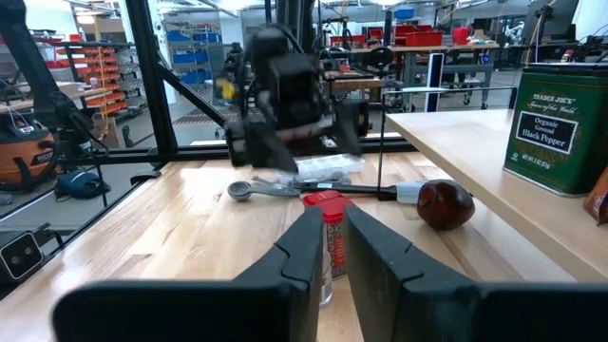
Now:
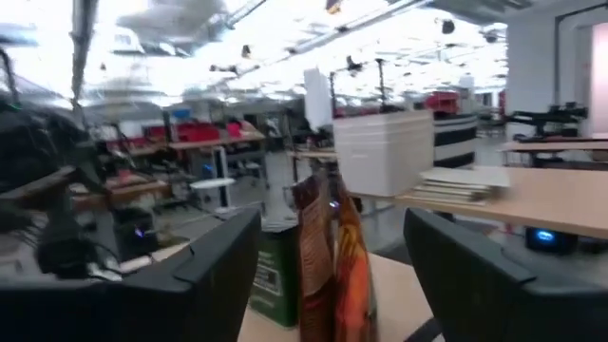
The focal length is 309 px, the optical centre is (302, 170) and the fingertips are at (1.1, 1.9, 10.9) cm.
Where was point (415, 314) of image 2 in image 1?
out of view
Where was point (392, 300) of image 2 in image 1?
out of view
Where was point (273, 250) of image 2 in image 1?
[578, 94]
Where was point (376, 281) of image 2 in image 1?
out of view
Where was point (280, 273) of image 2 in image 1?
[584, 124]
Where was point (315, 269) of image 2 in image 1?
out of view
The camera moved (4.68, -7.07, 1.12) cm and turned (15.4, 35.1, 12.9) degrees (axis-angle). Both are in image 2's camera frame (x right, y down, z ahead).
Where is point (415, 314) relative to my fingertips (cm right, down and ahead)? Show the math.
Match in image 1: out of view, so can't triangulate
Estimated depth ≈ 24.9 cm
Right of the camera = (x - centre x) * depth / focal length = (415 - 302) * 24.9 / 309 = 9.1 cm
Down from the camera = (y - centre y) * depth / focal length = (314 - 170) * 24.9 / 309 = 11.6 cm
Offset = (right, down, depth) - fingertips = (9.1, 11.6, 24.9) - (1.1, 1.9, 10.9) = (8.0, 9.7, 14.0) cm
Between the fingers? no
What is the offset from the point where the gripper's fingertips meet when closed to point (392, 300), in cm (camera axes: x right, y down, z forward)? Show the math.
Match in image 1: out of view, so can't triangulate
Estimated depth ≈ 27.3 cm
Right of the camera = (x - centre x) * depth / focal length = (392 - 302) * 27.3 / 309 = 8.0 cm
Down from the camera = (y - centre y) * depth / focal length = (300 - 170) * 27.3 / 309 = 11.5 cm
Offset = (right, down, depth) - fingertips = (8.0, 11.5, 27.3) - (1.1, 1.9, 10.9) = (6.9, 9.6, 16.4) cm
Between the fingers? no
